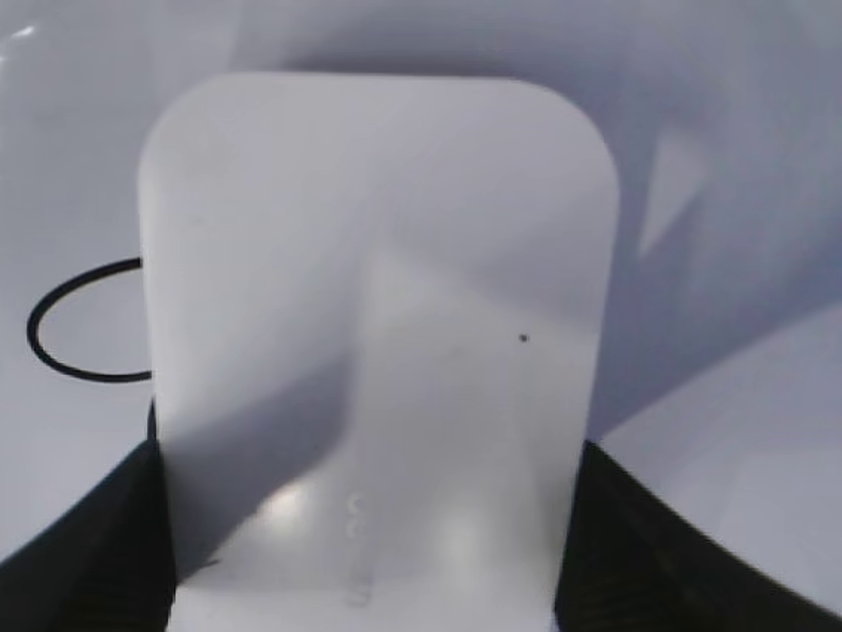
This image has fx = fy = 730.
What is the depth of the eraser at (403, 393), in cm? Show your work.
Actual span ≈ 6.3 cm
Edges: (153, 393), (589, 393)
Apparent span = 589 - 153 = 436 px
Distance from the camera = focal length * actual span / apparent span = 730 * 6.3 / 436 = 10.5 cm
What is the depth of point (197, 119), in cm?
9.6
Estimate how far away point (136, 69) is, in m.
0.127
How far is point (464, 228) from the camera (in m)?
0.098
